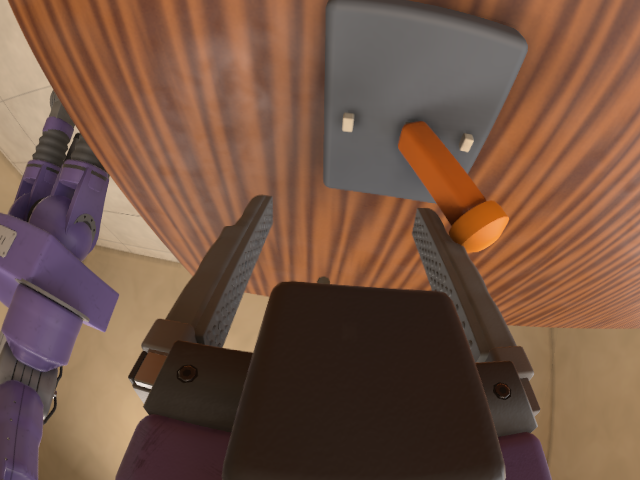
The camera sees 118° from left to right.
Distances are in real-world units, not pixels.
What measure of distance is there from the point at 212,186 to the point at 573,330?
9.994 ft

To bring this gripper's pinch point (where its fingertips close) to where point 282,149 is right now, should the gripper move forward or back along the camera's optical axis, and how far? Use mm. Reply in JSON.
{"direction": "forward", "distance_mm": 61}

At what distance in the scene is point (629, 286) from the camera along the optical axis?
31.6 centimetres

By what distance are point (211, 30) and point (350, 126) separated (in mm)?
101

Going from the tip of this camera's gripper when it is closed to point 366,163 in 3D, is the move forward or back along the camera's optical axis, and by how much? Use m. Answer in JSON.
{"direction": "forward", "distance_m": 0.030}

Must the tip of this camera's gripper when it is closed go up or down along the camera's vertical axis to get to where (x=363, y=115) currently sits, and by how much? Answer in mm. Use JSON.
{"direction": "up", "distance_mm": 56}

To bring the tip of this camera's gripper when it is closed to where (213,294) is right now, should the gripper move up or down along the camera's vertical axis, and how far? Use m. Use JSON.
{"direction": "down", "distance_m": 0.031}

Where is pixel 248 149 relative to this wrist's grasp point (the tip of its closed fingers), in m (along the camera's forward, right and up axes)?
(0.066, -0.069, 0.058)

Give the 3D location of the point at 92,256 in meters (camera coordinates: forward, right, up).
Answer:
(2.743, -2.468, -0.179)

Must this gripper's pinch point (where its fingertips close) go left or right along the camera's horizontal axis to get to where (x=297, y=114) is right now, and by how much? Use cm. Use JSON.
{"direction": "left", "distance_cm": 2.8}

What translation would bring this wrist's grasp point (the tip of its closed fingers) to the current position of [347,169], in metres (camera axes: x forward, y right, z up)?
(0.038, 0.005, 0.034)

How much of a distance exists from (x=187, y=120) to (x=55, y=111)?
0.717m

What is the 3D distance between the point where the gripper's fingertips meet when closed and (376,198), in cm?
10.4

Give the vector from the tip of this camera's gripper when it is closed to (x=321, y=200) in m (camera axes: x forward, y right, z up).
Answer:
(0.111, -0.012, 0.022)

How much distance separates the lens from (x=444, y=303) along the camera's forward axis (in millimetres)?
47

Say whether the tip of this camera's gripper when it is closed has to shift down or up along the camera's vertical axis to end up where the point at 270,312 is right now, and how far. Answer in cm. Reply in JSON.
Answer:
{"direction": "down", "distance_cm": 2.4}

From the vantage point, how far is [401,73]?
13.5 centimetres

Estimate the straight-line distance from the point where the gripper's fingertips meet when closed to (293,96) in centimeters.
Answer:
8.5

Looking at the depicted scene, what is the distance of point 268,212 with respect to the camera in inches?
6.08

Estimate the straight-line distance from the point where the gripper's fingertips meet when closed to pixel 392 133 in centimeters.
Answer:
5.7
